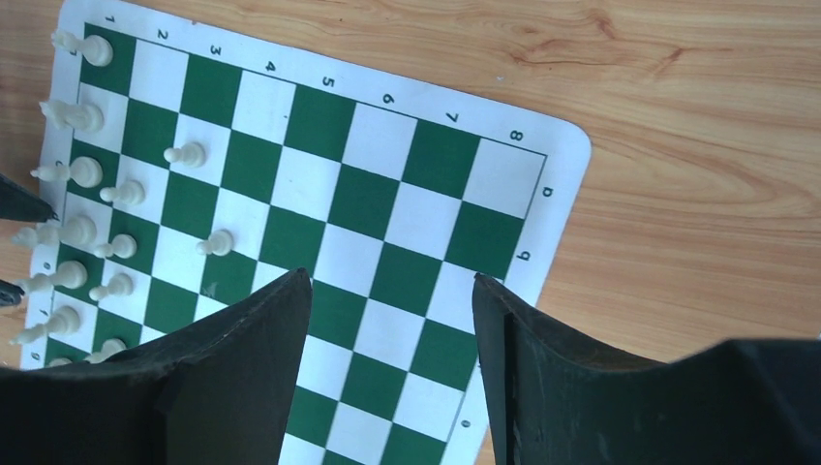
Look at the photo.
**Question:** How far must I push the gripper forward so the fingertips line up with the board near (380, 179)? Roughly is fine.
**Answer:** 10 centimeters

